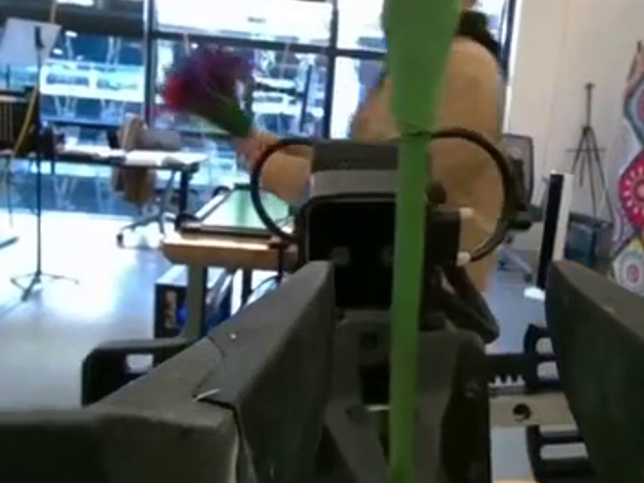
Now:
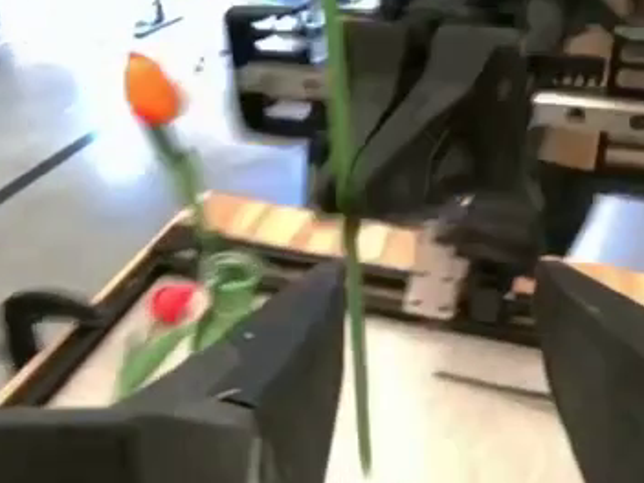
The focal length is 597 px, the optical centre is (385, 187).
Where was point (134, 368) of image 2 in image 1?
out of view
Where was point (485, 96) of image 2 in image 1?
moved
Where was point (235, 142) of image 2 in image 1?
[69, 374]
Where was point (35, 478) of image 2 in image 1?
on the gripper
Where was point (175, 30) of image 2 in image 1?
[4, 253]
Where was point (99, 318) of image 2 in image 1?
out of view
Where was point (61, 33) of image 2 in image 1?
out of view
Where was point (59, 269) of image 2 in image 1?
out of view
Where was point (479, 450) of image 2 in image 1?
out of view
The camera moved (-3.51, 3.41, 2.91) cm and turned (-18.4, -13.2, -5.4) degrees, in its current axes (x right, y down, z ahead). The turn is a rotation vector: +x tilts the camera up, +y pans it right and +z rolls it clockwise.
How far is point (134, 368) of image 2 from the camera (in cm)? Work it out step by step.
In image 1: out of view, so can't triangulate
Estimated depth ≈ 53.1 cm
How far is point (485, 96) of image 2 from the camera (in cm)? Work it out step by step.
In image 1: it moved, so can't triangulate
Estimated depth ≈ 18.6 cm
